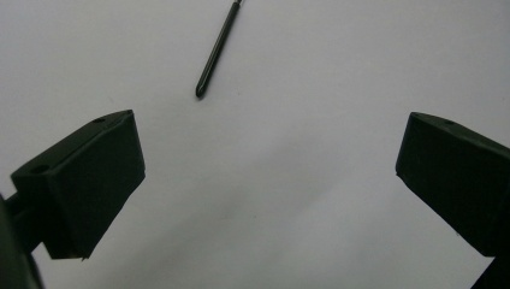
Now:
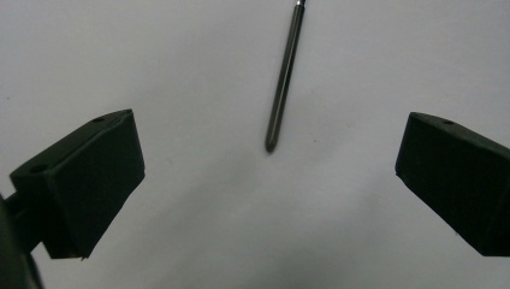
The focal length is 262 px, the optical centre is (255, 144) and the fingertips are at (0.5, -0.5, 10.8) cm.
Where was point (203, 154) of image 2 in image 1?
[140, 95]
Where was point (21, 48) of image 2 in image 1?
out of view
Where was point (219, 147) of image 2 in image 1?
[155, 91]
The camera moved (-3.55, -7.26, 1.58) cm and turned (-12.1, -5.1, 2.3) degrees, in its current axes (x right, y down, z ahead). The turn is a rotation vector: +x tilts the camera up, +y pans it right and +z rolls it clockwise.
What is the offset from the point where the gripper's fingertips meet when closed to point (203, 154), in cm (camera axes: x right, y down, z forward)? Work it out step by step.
Match in image 1: (140, 95)
Lens distortion: small
Without the rotation = (140, 95) rotated by (12.1, 5.1, -2.3) degrees = (158, 42)
Shift in y = 42 - 154 = -112 px
Pixels from centre = 42 - 144 = -102 px
Depth = (focal length * move down - pixels from centre * move ahead) / shift = (262 * (-7.26) - (-102) * 1.58) / (-112) = (-1902.12 - (-161.16)) / (-112) = -1740.96 / (-112) = 15.5 cm
Right of the camera = (x - centre x) * depth / focal length = (203 - 255) * 15.5 / 262 = -3.1 cm
Down from the camera = (y - centre y) * depth / focal length = (154 - 144) * 15.5 / 262 = 0.6 cm
Offset = (right, down, depth) - fingertips = (-3.1, 0.6, 15.5) - (0.5, -0.5, 10.8) = (-3.6, 1.1, 4.7) cm
Would the fingertips close on that exact spot? no
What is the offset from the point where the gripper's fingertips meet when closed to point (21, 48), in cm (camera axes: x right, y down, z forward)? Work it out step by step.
Match in image 1: out of view, so can't triangulate
Estimated depth ~ 17.0 cm
Right of the camera = (x - centre x) * depth / focal length = (21 - 255) * 17.0 / 262 = -15.2 cm
Down from the camera = (y - centre y) * depth / focal length = (48 - 144) * 17.0 / 262 = -6.2 cm
Offset = (right, down, depth) - fingertips = (-15.2, -6.2, 17.0) - (0.5, -0.5, 10.8) = (-15.7, -5.7, 6.2) cm
Would the fingertips close on that exact spot? no
